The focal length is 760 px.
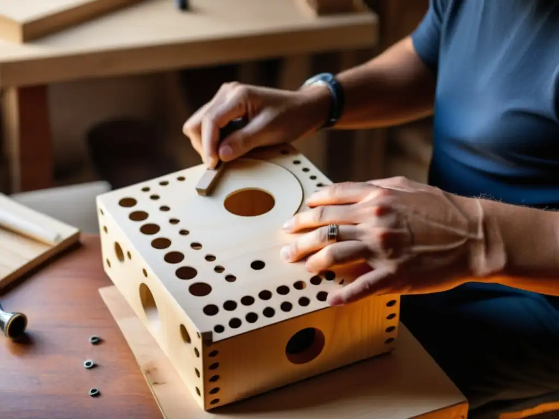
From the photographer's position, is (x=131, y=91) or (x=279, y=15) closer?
(x=279, y=15)

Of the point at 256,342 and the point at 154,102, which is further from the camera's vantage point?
the point at 154,102

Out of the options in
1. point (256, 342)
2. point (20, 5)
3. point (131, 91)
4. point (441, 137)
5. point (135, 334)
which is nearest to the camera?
point (256, 342)

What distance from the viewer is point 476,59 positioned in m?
1.08

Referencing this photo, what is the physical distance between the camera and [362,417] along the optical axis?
32.8 inches

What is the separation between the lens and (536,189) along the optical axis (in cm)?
105

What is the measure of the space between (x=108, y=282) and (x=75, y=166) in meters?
1.12

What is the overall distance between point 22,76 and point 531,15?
91 cm

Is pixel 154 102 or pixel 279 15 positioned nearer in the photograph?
pixel 279 15

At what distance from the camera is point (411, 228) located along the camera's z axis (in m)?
0.85

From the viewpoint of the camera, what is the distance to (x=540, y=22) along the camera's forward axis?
99 centimetres

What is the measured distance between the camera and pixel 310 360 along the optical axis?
878 mm

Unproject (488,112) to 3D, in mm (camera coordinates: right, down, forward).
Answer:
(286, -133, 1045)

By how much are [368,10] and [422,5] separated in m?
0.38

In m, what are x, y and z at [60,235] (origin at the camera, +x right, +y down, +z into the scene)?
(-0.31, 0.04, 1.09)

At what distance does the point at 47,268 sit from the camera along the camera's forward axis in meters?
1.07

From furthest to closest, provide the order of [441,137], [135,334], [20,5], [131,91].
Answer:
[131,91] > [20,5] > [441,137] > [135,334]

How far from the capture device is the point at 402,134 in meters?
2.21

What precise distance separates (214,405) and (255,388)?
0.16ft

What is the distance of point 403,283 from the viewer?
0.83 metres

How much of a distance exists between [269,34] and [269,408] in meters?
0.90

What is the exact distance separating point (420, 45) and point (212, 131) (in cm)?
42

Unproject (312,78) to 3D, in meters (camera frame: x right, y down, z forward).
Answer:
(0.05, -0.21, 1.22)
